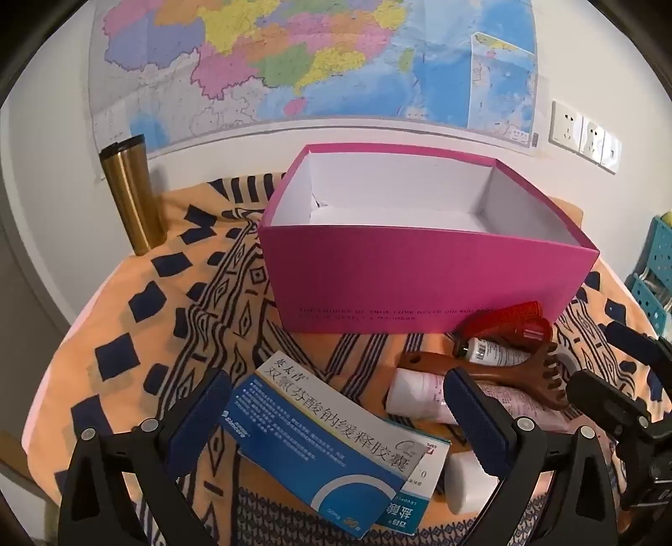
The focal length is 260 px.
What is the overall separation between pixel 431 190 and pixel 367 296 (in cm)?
26.2

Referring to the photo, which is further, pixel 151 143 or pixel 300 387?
pixel 151 143

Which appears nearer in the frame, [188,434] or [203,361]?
[188,434]

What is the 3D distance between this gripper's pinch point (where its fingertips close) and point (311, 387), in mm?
24

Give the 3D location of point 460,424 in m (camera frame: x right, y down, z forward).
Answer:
(0.050, 0.052, 0.087)

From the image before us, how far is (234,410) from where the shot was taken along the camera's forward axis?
127mm

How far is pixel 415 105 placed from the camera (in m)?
0.30

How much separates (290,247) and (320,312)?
0.06 meters

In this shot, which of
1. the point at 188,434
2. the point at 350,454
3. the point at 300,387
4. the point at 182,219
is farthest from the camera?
the point at 182,219

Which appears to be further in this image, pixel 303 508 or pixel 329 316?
pixel 329 316

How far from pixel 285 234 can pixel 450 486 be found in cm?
18.8

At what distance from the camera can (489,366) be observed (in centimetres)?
17.1

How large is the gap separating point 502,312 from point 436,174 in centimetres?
25.0

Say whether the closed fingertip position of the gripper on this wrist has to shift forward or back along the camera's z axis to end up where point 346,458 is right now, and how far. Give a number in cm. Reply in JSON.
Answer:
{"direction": "back", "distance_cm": 2.2}

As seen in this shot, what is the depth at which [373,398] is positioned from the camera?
0.579 feet

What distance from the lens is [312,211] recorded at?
0.38 metres

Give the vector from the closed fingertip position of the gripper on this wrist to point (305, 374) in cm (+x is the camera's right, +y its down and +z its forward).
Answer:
(-1.8, 1.1, 1.5)

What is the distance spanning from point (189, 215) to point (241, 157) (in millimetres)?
139

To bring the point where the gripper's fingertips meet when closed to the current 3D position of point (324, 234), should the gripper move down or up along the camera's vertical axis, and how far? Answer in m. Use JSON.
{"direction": "up", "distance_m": 0.071}

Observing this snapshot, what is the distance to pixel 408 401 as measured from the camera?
0.15m

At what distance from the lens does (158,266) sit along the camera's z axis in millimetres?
305

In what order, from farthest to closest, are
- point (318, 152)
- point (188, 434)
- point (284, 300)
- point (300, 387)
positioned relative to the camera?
1. point (318, 152)
2. point (284, 300)
3. point (300, 387)
4. point (188, 434)

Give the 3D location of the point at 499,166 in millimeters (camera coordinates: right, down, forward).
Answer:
(242, -192, 296)

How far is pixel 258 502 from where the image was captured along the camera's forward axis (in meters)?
0.12

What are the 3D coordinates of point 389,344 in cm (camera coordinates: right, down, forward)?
(4.4, 4.1, 21.4)

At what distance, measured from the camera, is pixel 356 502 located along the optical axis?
91mm

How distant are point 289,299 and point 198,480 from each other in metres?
0.15
